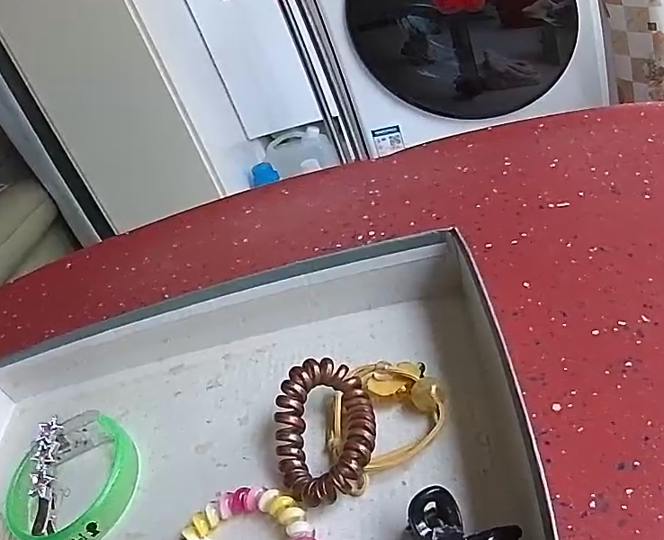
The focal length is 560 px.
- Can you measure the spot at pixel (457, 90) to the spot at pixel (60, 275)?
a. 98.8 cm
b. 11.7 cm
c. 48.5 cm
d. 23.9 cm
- a
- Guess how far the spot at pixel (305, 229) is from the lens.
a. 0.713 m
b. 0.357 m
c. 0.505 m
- b
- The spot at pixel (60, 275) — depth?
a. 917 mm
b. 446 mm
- b
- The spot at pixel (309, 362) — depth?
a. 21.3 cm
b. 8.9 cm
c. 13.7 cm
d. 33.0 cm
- a
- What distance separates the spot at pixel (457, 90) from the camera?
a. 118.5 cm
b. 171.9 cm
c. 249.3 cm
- a
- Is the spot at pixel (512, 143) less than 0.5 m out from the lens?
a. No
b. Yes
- b
